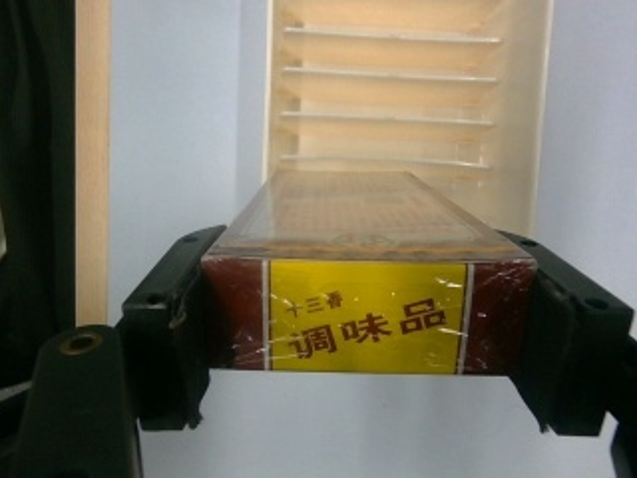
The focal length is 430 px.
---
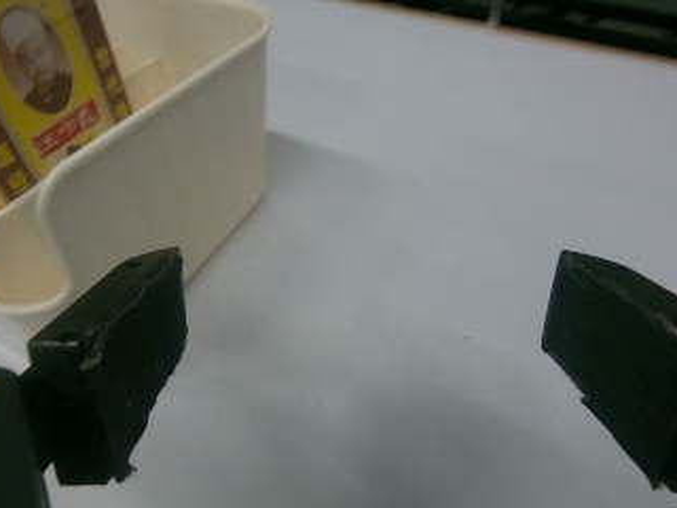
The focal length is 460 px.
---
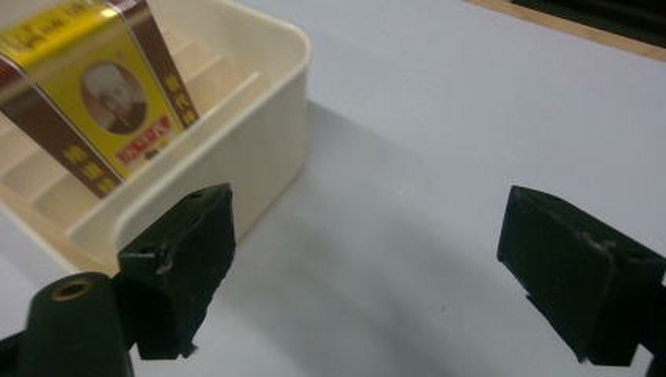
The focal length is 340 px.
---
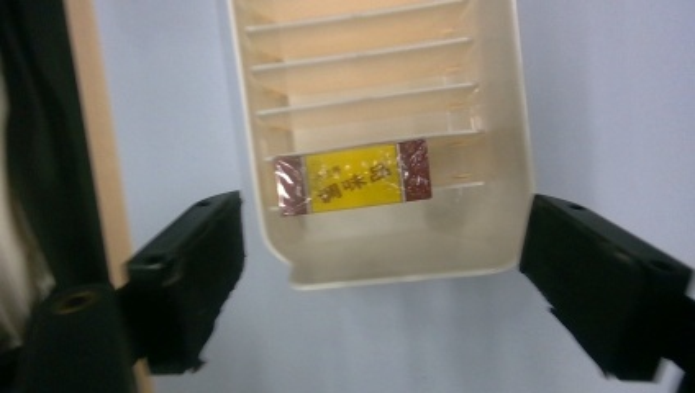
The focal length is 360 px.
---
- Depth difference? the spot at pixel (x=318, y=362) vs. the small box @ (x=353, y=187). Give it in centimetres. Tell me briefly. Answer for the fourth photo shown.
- 13.8 cm farther.
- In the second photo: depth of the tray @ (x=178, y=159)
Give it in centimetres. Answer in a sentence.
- It's 15.7 cm away.
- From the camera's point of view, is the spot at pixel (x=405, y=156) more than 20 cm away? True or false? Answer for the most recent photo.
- False.
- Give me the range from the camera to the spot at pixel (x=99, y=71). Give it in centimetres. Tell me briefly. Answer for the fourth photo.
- About 26.5 cm.
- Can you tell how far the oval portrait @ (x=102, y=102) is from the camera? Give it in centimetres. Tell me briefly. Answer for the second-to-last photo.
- 12.6 cm or so.
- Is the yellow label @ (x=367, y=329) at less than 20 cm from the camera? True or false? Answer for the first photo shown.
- True.
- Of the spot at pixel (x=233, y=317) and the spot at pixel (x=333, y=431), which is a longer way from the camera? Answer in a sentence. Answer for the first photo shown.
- The farther one is the spot at pixel (x=333, y=431).
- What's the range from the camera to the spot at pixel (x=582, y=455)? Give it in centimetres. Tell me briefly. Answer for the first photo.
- Around 33.5 cm.
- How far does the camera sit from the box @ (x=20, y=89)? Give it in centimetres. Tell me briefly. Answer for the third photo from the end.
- About 13.5 cm from the camera.
